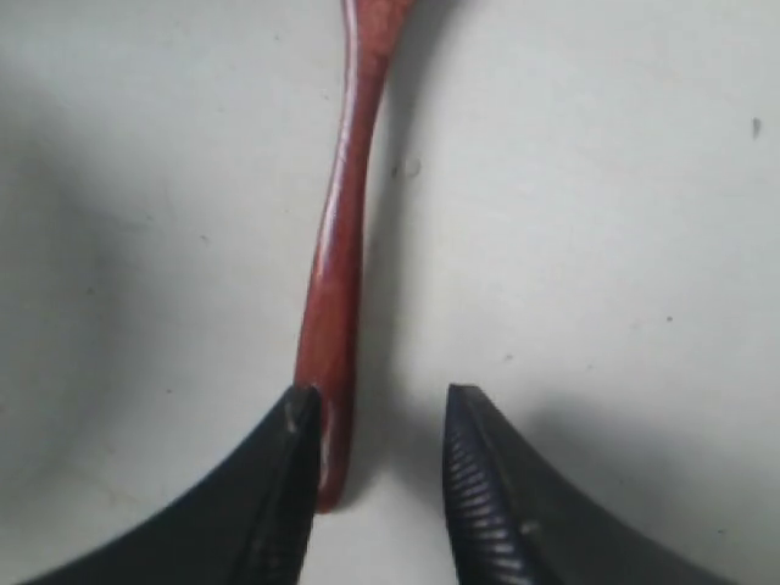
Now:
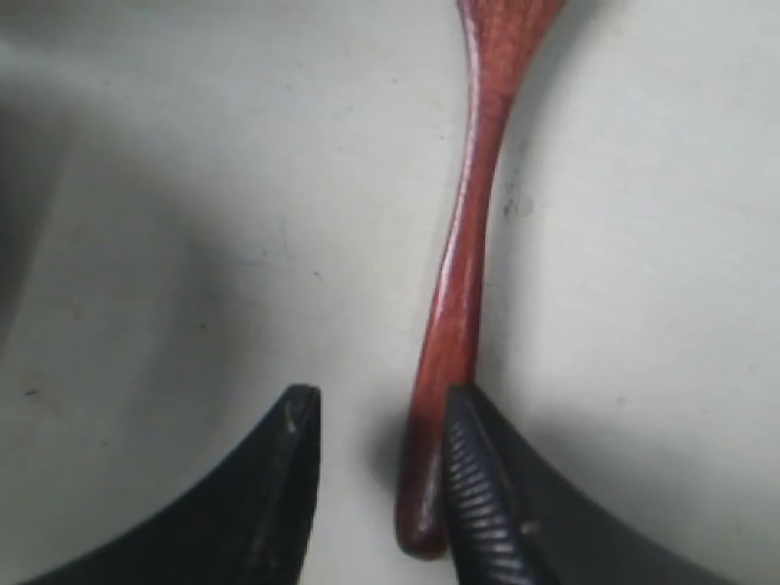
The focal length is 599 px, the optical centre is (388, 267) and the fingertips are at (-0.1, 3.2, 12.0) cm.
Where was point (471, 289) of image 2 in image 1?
[350, 252]
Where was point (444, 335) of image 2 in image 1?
[323, 297]
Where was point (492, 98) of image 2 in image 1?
[368, 57]
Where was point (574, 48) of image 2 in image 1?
[457, 3]
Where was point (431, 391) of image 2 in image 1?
[313, 353]
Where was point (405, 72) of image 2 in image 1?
[288, 30]
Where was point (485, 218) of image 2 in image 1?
[364, 182]
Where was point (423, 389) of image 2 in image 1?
[306, 351]
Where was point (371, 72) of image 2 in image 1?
[252, 30]
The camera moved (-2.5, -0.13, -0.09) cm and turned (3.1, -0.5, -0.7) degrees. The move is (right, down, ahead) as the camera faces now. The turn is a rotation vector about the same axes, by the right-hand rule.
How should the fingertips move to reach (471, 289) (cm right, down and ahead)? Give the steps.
Same point in image 1: (350, 252)
Lens distortion: small
Corrected for the turn = (350, 252) rotated by (-3.1, 0.5, 0.7) degrees = (355, 284)
Shift in x = 355 - 471 = -116 px
Pixels from centre = 355 - 388 = -33 px
Depth = (focal length · move right - pixels from centre · move ahead) / shift = (599 · (-2.5) - (-33) · (-0.09)) / (-116) = (-1497.5 - 2.97) / (-116) = -1500.47 / (-116) = 12.9 cm
Right of the camera = (x - centre x) · depth / focal length = (471 - 388) · 12.9 / 599 = 1.8 cm
Down from the camera = (y - centre y) · depth / focal length = (289 - 267) · 12.9 / 599 = 0.5 cm
Offset = (right, down, depth) - fingertips = (1.8, 0.5, 12.9) - (-0.1, 3.2, 12.0) = (1.9, -2.7, 0.9) cm
Between the fingers? no
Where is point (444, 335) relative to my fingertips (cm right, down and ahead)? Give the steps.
Same point in image 1: (323, 297)
Lens distortion: small
Corrected for the turn = (323, 297) rotated by (-3.1, 0.5, 0.7) degrees = (327, 329)
Shift in x = 327 - 444 = -117 px
Pixels from centre = 327 - 388 = -61 px
Depth = (focal length · move right - pixels from centre · move ahead) / shift = (599 · (-2.5) - (-61) · (-0.09)) / (-117) = (-1497.5 - 5.49) / (-117) = -1502.99 / (-117) = 12.8 cm
Right of the camera = (x - centre x) · depth / focal length = (444 - 388) · 12.8 / 599 = 1.2 cm
Down from the camera = (y - centre y) · depth / focal length = (335 - 267) · 12.8 / 599 = 1.5 cm
Offset = (right, down, depth) - fingertips = (1.2, 1.5, 12.8) - (-0.1, 3.2, 12.0) = (1.3, -1.7, 0.8) cm
Between the fingers? maybe
